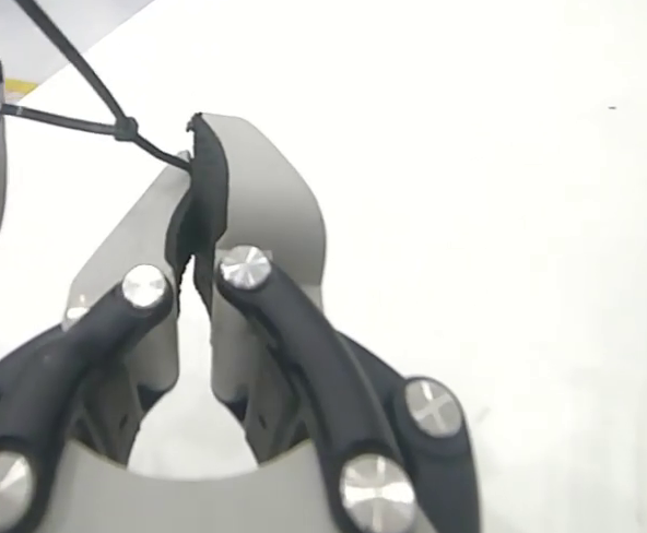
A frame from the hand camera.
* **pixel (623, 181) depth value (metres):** 0.262
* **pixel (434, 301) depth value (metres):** 0.246
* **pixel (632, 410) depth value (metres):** 0.207
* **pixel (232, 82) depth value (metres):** 0.406
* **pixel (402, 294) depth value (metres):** 0.251
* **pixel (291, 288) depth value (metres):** 0.089
